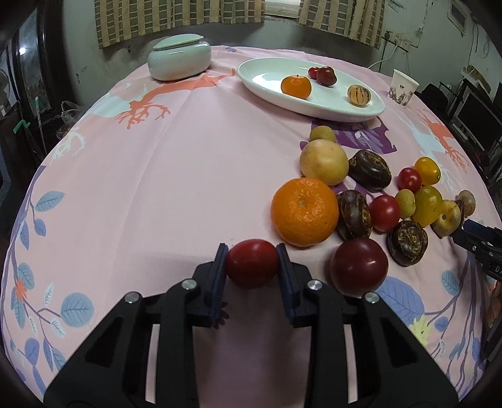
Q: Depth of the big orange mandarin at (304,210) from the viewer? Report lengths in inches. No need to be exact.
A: Around 4 in.
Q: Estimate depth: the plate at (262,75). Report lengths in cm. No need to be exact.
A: Its depth is about 30 cm.
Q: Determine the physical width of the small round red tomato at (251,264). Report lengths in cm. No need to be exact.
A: Something like 3 cm.
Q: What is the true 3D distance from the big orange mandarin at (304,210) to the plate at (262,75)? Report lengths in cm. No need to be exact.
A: ~30 cm
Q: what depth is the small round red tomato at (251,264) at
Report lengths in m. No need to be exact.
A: I'd say 0.10 m.
